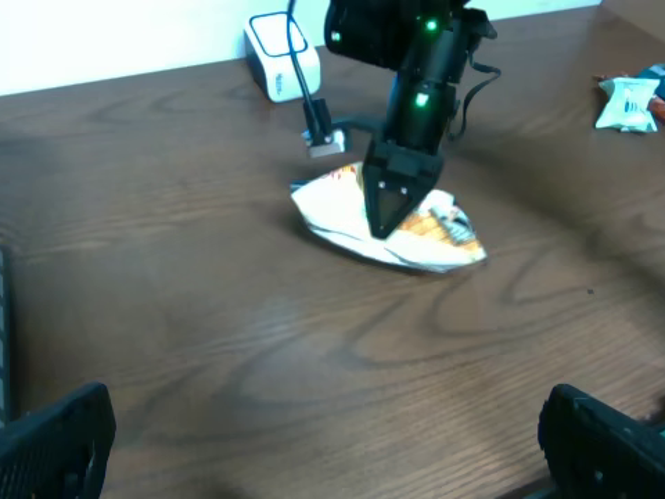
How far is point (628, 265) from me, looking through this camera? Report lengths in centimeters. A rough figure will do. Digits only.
53

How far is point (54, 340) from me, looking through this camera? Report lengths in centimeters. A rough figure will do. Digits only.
42

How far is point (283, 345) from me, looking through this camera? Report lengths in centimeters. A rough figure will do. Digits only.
43

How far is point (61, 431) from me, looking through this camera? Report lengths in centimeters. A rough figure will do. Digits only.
8

